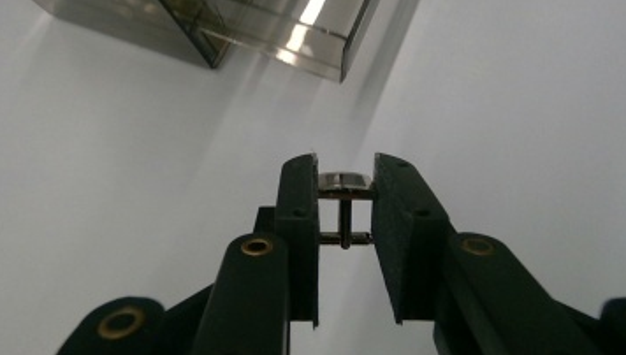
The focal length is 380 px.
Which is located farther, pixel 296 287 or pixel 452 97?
pixel 452 97

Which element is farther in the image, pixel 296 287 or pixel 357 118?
pixel 357 118

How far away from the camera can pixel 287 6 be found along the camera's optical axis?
22.4cm

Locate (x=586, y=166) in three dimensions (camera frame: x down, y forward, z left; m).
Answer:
(-0.005, 0.179, -0.127)

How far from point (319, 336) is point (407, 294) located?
110 millimetres

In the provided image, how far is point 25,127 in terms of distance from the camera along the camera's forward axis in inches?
9.09

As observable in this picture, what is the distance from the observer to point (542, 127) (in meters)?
0.19

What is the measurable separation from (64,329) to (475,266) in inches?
8.40

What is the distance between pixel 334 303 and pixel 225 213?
7.1 centimetres

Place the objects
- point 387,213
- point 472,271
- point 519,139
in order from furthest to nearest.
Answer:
point 519,139 > point 387,213 > point 472,271

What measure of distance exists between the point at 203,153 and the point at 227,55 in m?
0.06

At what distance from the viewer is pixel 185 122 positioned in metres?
0.21

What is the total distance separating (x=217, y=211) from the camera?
20.0 cm

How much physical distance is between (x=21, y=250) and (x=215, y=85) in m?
0.14

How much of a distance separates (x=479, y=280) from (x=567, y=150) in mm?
154

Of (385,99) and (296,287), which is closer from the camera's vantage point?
(296,287)

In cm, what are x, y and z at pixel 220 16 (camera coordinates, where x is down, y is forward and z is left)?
(-7.9, 18.4, 4.5)

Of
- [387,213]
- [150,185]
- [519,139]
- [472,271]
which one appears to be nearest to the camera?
[472,271]

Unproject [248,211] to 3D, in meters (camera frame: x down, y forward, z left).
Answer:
(0.018, 0.197, 0.033)

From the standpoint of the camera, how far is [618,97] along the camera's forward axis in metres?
0.18

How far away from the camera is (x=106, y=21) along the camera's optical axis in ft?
0.70

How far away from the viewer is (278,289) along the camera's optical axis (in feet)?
0.20

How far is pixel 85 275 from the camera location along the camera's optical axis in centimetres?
20.2
